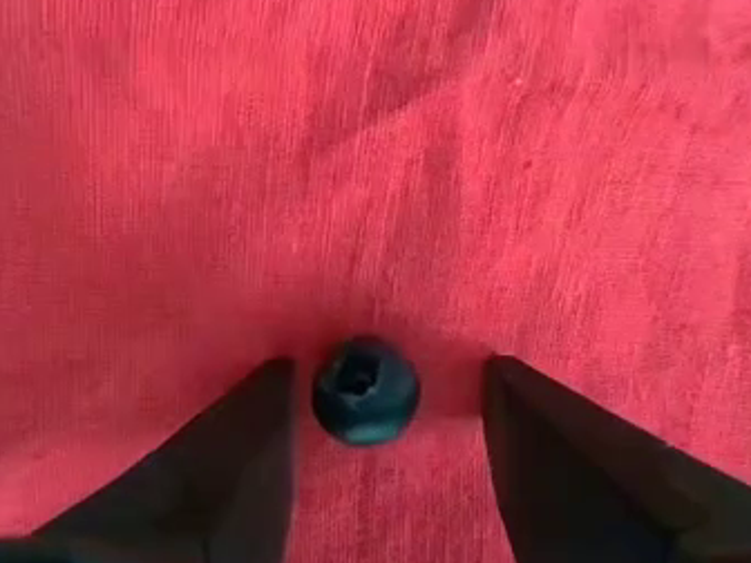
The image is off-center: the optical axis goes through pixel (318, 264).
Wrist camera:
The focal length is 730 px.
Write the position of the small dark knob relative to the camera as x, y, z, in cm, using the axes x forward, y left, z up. (9.8, -0.5, -1.7)
